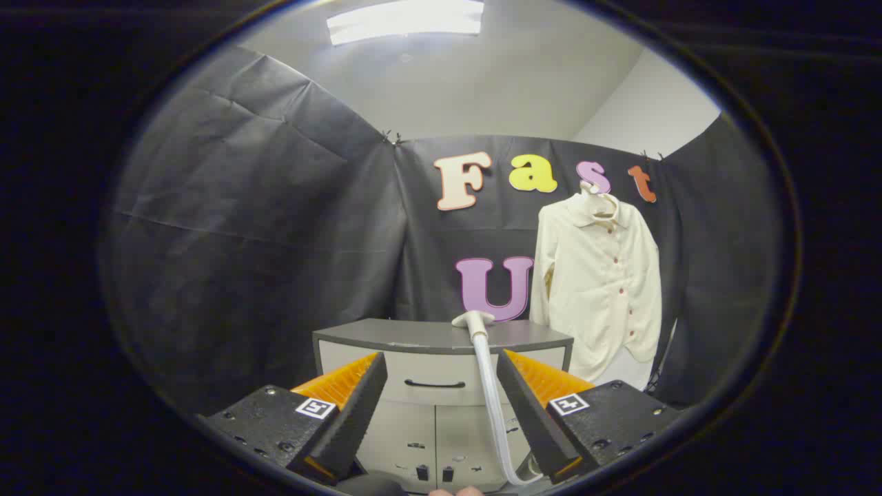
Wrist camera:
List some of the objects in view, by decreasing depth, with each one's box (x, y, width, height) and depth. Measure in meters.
1. yellow letter a: [509, 154, 48, 39], 0.986 m
2. purple letter s: [576, 161, 35, 32], 0.965 m
3. purple letter U: [455, 256, 78, 66], 0.926 m
4. white button-up shirt: [530, 193, 132, 189], 0.515 m

